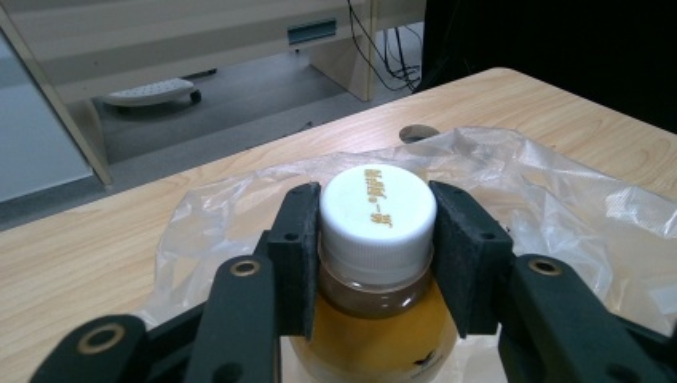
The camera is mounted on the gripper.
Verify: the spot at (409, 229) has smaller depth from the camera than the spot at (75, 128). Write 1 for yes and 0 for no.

1

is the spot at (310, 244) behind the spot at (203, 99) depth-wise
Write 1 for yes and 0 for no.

0

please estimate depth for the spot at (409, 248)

0.077 metres

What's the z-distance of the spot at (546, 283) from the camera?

0.062 metres

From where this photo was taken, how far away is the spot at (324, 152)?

0.390 metres

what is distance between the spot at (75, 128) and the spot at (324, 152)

1.130 metres

